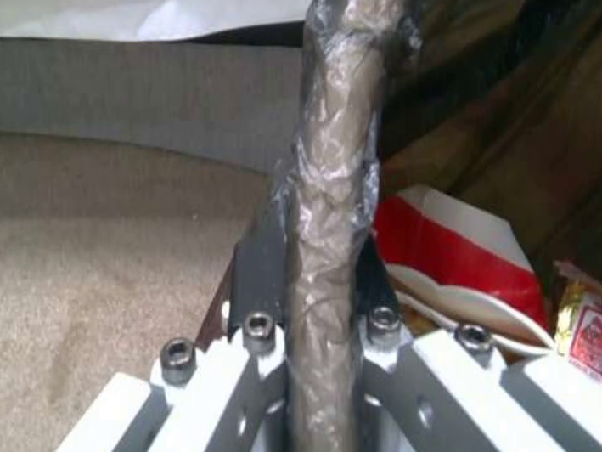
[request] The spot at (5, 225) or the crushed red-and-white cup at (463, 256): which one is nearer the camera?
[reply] The crushed red-and-white cup at (463, 256) is nearer the lens.
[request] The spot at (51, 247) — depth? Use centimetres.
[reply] Maybe 51.0 cm.
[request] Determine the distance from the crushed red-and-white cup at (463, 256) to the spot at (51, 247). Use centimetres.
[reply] That's roughly 49.4 cm.
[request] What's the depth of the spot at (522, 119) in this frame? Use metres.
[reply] Close to 0.226 m.
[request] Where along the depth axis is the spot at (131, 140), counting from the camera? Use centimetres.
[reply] 60.8 cm.
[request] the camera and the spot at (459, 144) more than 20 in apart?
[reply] No.
